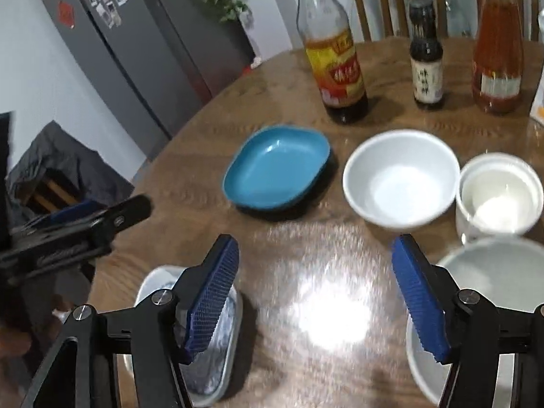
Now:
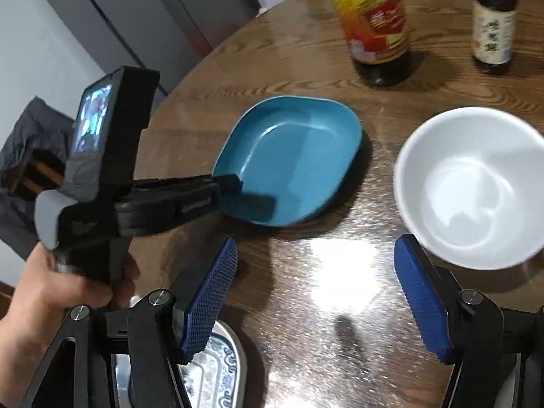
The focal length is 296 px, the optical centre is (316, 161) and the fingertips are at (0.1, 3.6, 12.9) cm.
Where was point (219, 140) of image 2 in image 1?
[225, 162]
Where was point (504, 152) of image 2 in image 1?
[425, 161]
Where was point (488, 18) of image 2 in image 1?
[420, 68]
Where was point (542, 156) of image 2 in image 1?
[448, 160]
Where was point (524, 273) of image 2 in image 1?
[444, 239]
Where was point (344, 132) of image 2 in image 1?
[316, 154]
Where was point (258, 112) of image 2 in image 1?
[255, 142]
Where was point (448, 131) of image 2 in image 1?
[381, 149]
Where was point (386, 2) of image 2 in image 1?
[344, 63]
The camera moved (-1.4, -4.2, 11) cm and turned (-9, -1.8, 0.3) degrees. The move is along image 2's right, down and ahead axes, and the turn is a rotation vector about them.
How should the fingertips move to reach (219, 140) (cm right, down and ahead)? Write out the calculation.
Match in image 1: (225, 162)
Lens distortion: too large to triangulate
Depth by eye ≈ 33.7 cm
Right of the camera ≈ -11.5 cm
Down from the camera ≈ -2.6 cm
Offset = (right, down, depth) - fingertips = (-11.5, -2.6, 33.7) - (0.1, 3.6, 12.9) = (-11.6, -6.2, 20.8) cm
Between the fingers? no
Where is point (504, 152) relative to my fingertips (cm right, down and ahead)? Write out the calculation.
Match in image 1: (425, 161)
Lens distortion: too large to triangulate
Depth by eye ≈ 19.3 cm
Right of the camera ≈ 14.4 cm
Down from the camera ≈ -0.7 cm
Offset = (right, down, depth) - fingertips = (14.4, -0.7, 19.3) - (0.1, 3.6, 12.9) = (14.3, -4.3, 6.4) cm
Between the fingers? no
